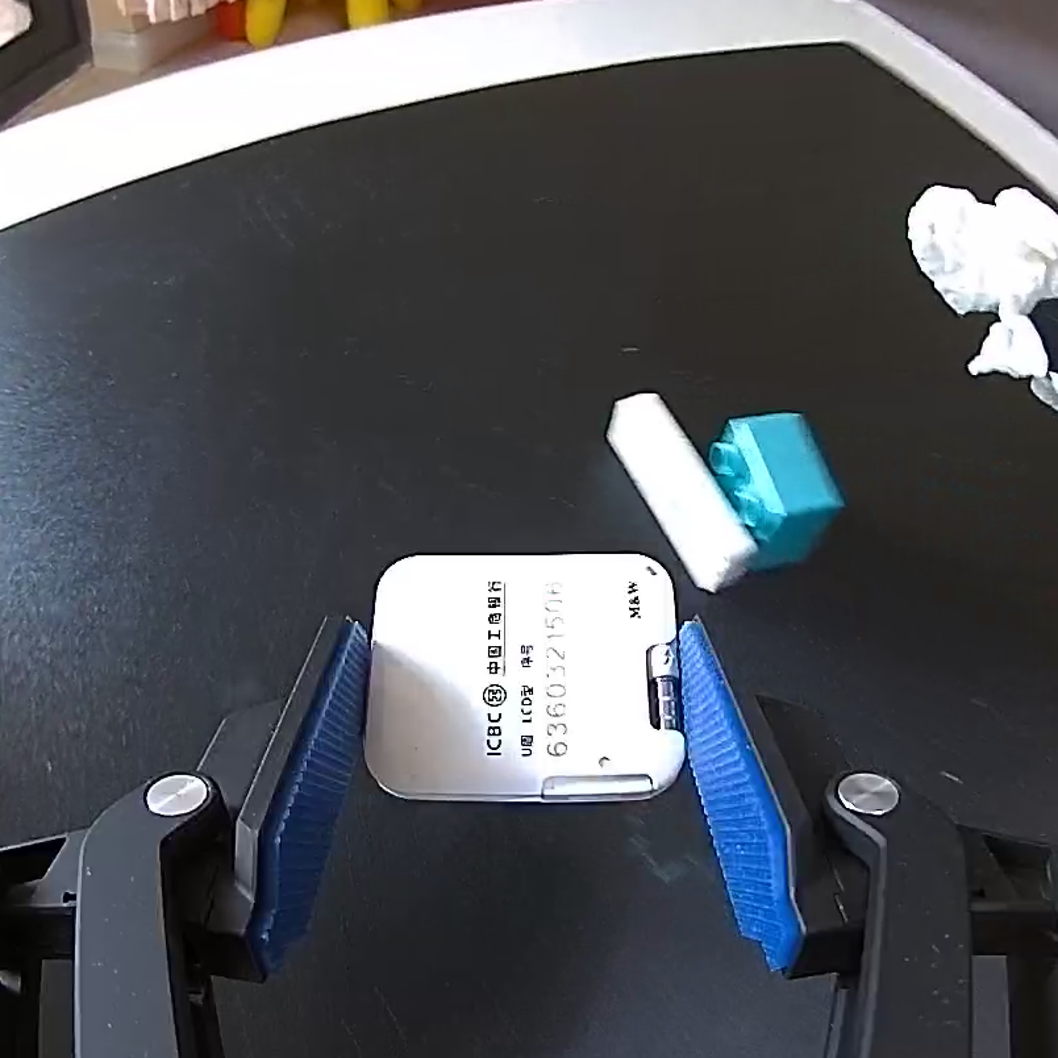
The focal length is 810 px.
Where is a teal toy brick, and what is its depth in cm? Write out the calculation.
Location: (765, 461)
Endpoints: (747, 417), (807, 554)
Size in pixels = √((807 − 747)² + (554 − 417)²) = 150 px
Actual size ≈ 4.1 cm
Depth = focal length × actual size ÷ size in pixels = 810 × 4.1 ÷ 150 = 22.1 cm
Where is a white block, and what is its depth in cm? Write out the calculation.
Location: (662, 461)
Endpoints: (624, 399), (734, 579)
Size in pixels = √((734 − 624)² + (579 − 399)²) = 211 px
Actual size ≈ 6.0 cm
Depth = focal length × actual size ÷ size in pixels = 810 × 6.0 ÷ 211 = 23.0 cm
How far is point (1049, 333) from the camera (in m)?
0.138
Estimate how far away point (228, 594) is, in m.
0.205
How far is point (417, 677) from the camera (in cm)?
11.7
